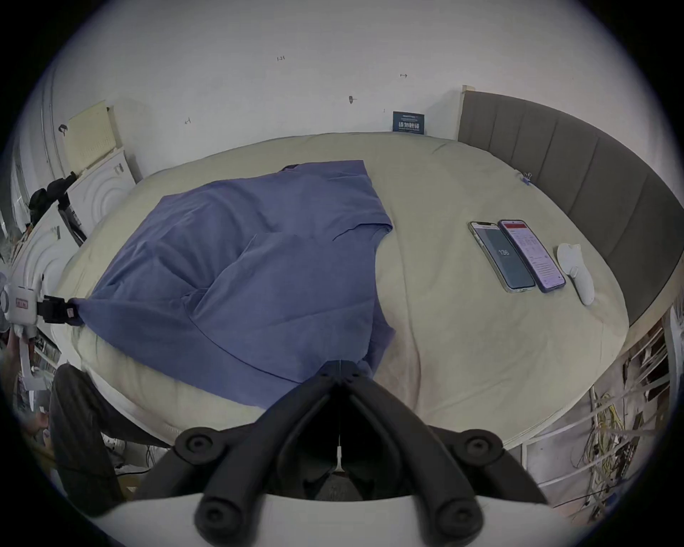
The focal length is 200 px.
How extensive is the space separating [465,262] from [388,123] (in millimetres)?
1010

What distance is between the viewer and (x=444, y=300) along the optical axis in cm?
21.3

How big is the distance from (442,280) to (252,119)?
1203mm

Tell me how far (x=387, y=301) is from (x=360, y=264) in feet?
0.201

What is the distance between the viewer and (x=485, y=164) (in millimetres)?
484

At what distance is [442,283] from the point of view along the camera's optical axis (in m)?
0.228

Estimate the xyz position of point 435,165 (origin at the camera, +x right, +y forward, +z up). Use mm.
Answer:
(260, 474, 304)

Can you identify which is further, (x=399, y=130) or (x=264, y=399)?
(x=399, y=130)

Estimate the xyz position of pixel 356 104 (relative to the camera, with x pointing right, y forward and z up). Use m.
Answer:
(0.075, 0.801, 0.870)

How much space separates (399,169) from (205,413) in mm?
575

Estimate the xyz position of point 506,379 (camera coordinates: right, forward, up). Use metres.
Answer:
(0.170, 0.145, -0.109)

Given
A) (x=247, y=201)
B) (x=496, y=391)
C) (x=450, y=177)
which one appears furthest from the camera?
(x=450, y=177)

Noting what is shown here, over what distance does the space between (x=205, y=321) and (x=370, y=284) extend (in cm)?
19.6

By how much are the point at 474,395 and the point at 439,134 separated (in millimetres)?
1242

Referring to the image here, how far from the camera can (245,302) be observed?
20.9 cm

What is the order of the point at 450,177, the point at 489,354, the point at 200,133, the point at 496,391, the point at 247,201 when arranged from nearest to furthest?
the point at 496,391 < the point at 489,354 < the point at 247,201 < the point at 450,177 < the point at 200,133

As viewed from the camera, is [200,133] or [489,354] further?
[200,133]

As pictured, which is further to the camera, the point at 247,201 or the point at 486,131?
the point at 486,131

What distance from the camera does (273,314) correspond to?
0.658 ft

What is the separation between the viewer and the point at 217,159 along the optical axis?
73.7 centimetres

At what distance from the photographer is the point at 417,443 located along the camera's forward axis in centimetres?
4.4

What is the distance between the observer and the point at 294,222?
302mm

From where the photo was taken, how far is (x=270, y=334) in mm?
188
